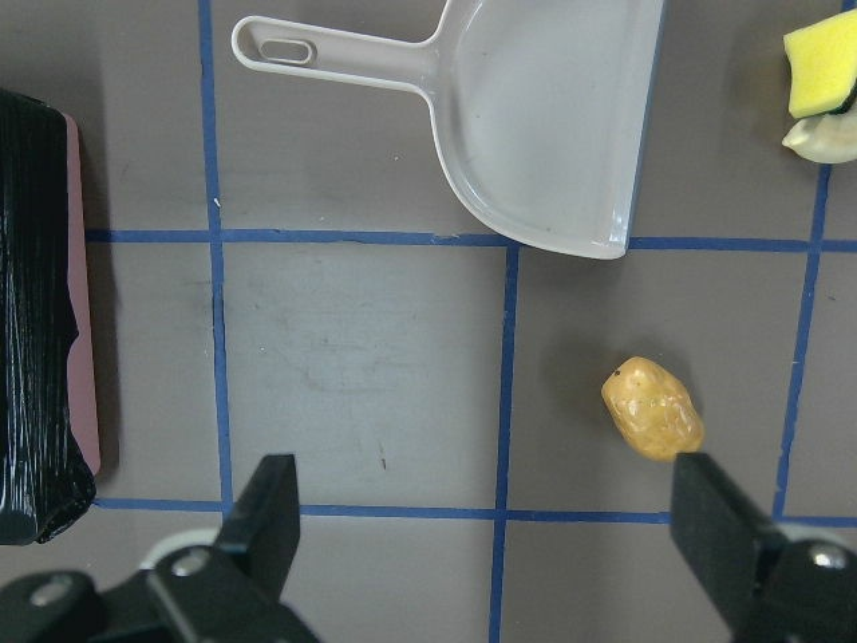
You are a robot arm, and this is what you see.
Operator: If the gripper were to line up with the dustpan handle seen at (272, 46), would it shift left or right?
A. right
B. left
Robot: B. left
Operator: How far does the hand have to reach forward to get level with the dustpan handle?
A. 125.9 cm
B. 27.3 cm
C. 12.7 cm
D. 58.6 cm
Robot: B. 27.3 cm
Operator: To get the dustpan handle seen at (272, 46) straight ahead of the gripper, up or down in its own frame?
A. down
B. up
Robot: B. up
